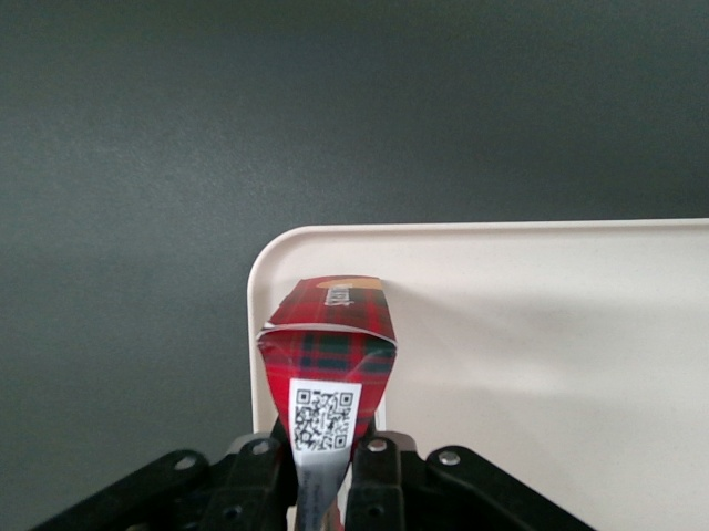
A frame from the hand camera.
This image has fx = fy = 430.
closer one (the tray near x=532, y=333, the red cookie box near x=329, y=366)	the red cookie box
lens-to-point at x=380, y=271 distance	23 cm
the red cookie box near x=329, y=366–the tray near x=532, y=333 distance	15 cm
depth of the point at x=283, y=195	23 cm
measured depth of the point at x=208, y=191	23 cm
